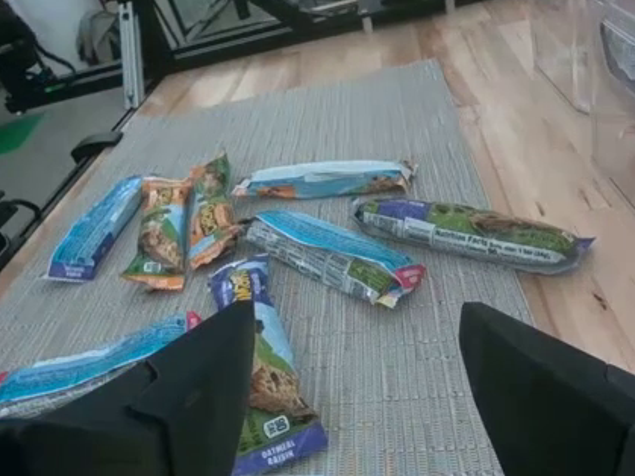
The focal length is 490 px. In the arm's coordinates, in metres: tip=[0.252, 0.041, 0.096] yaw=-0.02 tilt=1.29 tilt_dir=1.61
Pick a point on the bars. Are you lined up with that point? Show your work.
Bars: at (326, 255)
Where the gripper would land if it went straight down: below the image
Offset right in the image ≈ -0.024 m
Offset up in the image ≈ 0.145 m
Image right, in the arm's axes = (cos(yaw), sin(yaw)) = (cos(-0.02), sin(-0.02)) = (1.000, -0.020)
Image up, in the arm's axes = (-sin(yaw), cos(yaw)) = (0.020, 1.000)
Move = offset right * image right + offset up * image up = -0.024 * (1.000, -0.020) + 0.145 * (0.020, 1.000) = (-0.021, 0.145) m
Goal = tip + move = (0.252, 0.041) + (-0.021, 0.145) = (0.231, 0.186) m
Distance to move = sqrt((-0.021)^2 + 0.145^2) = 0.147 m
Lined up (within 0.02 m)? 0.147 >= 0.02, so no
